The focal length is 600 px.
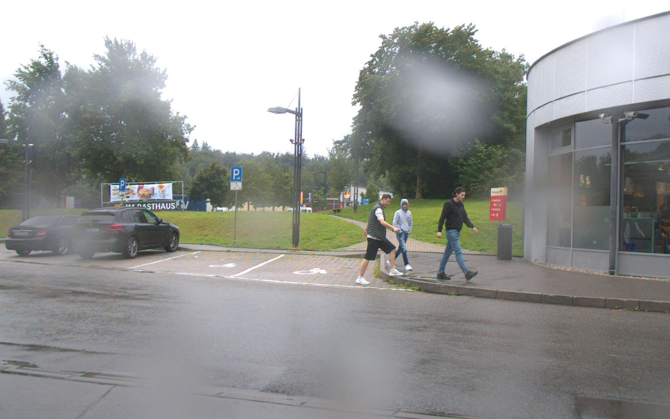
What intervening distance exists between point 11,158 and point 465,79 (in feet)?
116

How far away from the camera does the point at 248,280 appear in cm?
1397

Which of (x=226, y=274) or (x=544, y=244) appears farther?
(x=544, y=244)

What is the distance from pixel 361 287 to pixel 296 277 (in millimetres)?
2522

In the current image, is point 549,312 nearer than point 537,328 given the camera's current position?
No

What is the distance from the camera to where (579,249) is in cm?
1510

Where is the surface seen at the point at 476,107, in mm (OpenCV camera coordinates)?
(11854, -8179, 50280)

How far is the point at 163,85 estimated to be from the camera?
53.8 m

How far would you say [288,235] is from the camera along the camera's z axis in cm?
2646

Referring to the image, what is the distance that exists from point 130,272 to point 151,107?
38.7 metres

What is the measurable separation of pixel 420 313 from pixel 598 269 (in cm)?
734

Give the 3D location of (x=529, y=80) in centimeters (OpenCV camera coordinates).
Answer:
(580, -367, 1781)

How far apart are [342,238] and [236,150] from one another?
223 inches

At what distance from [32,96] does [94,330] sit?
2122 inches

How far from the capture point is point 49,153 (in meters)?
51.0

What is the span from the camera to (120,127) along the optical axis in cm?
5319

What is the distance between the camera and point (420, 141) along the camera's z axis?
44.3 m

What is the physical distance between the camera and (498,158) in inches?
1571

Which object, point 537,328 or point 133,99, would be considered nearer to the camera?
point 537,328

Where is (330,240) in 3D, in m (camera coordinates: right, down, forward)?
(-0.17, 1.20, 24.46)

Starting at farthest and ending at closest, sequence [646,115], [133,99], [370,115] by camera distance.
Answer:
1. [133,99]
2. [370,115]
3. [646,115]

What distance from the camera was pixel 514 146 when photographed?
46.1 m

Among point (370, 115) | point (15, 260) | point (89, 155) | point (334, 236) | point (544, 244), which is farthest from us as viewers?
point (89, 155)
